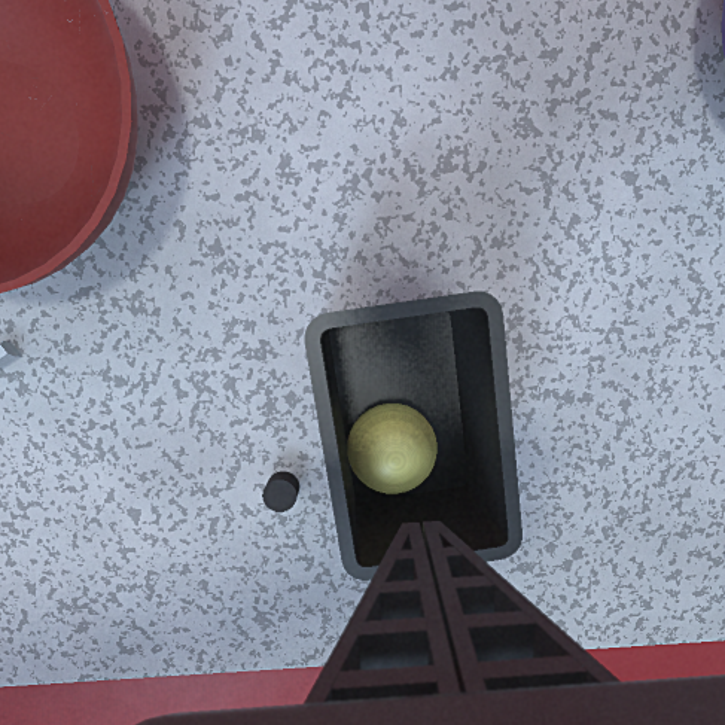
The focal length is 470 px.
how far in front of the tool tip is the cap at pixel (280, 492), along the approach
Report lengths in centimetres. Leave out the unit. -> 9.0
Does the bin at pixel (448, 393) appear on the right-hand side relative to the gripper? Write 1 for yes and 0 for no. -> 1
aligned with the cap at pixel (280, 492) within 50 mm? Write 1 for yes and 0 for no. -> 0
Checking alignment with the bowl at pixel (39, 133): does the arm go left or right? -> left
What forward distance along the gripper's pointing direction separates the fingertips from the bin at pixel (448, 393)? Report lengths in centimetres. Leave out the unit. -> 10.6
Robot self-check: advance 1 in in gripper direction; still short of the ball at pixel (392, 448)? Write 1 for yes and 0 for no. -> 1
